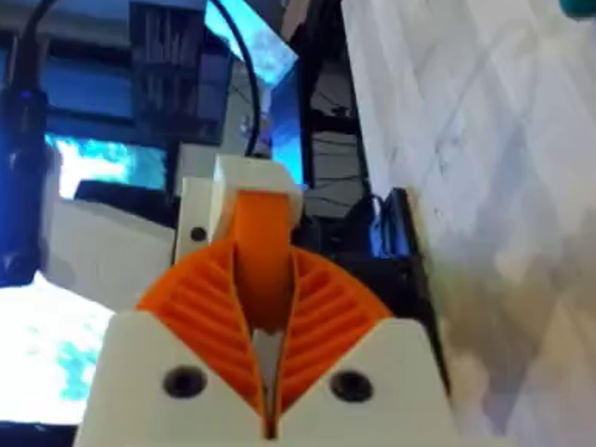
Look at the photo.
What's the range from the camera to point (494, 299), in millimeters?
371

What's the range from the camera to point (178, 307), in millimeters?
132

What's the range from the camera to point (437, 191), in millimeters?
471

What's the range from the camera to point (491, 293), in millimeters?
376

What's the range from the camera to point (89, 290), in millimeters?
318

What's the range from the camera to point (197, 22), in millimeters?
2061

